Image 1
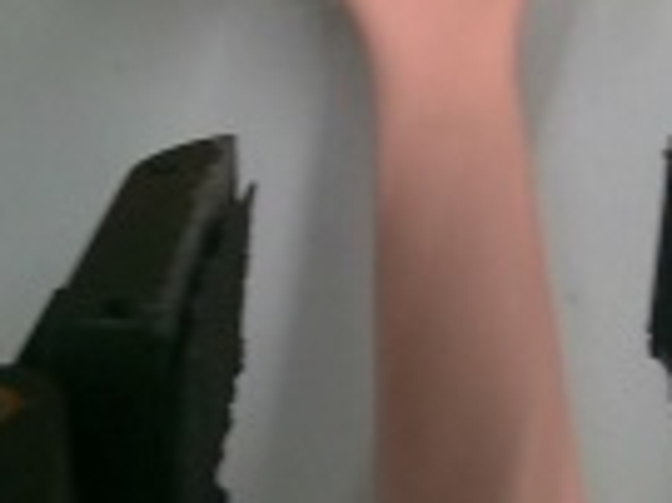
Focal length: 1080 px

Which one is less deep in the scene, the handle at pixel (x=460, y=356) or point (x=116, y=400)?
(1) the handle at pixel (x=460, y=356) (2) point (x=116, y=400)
(2) point (x=116, y=400)
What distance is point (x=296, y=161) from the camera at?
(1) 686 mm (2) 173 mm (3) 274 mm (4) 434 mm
(2) 173 mm
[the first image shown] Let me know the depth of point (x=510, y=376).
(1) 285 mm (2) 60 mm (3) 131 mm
(3) 131 mm
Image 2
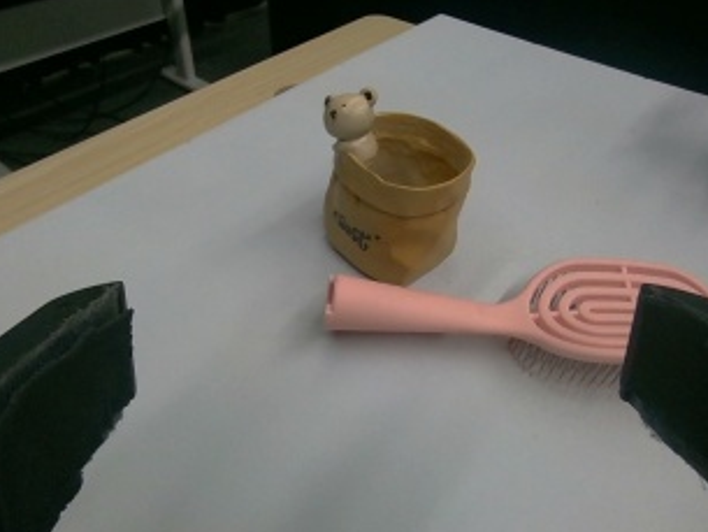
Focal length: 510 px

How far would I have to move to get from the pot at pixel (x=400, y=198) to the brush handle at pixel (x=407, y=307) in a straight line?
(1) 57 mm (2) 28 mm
(1) 57 mm
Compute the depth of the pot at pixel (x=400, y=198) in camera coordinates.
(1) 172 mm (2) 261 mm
(2) 261 mm
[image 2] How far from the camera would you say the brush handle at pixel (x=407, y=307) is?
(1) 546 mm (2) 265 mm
(2) 265 mm
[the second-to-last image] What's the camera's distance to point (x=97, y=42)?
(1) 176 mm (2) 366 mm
(1) 176 mm
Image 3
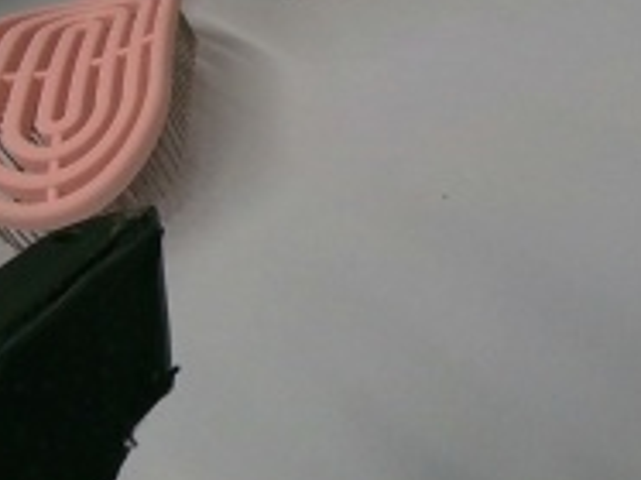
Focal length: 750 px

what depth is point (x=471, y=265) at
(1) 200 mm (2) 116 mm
(1) 200 mm
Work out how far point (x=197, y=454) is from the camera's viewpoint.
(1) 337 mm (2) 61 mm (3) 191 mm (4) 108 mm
(3) 191 mm
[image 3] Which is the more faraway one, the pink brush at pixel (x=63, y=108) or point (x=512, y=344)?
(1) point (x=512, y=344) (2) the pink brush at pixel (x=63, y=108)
(2) the pink brush at pixel (x=63, y=108)
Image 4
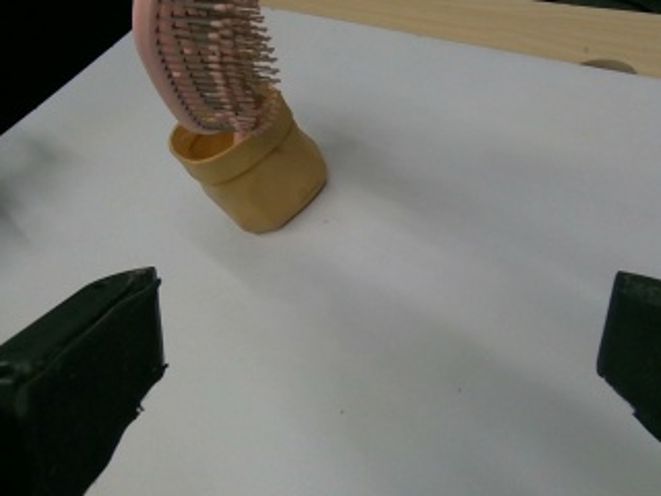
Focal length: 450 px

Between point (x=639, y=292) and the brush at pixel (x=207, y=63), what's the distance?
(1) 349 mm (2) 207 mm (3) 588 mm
(2) 207 mm
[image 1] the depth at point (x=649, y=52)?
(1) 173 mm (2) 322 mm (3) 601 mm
(1) 173 mm
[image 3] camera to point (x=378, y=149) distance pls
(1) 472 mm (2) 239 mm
(2) 239 mm
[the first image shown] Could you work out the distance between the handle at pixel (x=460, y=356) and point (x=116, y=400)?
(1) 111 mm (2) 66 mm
(2) 66 mm
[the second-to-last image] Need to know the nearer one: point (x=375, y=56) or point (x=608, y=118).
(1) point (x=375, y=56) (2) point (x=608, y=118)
(2) point (x=608, y=118)
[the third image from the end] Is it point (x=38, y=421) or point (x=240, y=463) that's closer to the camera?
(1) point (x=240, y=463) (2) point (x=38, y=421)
(2) point (x=38, y=421)
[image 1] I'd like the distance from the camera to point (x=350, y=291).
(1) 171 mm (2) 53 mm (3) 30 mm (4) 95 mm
(1) 171 mm
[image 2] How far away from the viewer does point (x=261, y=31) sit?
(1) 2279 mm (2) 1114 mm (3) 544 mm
(1) 2279 mm
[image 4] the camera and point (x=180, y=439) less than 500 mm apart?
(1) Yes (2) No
(1) Yes
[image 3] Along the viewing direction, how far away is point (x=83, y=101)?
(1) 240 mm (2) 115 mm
(1) 240 mm
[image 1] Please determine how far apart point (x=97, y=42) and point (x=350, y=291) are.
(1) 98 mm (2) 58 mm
(2) 58 mm
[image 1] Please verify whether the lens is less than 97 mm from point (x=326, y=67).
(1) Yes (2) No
(2) No
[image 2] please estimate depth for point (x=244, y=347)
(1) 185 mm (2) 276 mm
(2) 276 mm
